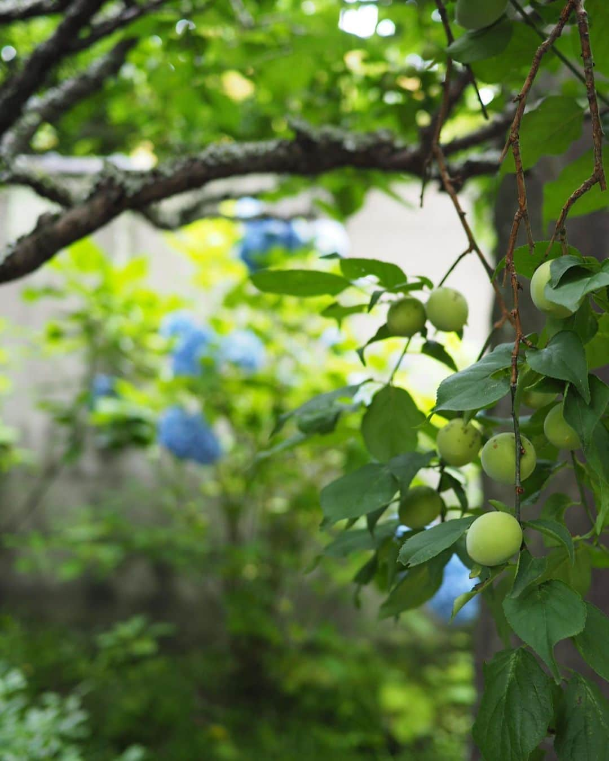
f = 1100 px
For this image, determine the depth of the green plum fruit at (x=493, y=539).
0.66 m
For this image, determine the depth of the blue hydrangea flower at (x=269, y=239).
2.36 m
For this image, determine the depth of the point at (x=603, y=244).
1.32 m
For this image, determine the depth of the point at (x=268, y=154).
1.30 m
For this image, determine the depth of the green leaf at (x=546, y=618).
0.63 m
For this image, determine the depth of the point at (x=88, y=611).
3.16 m
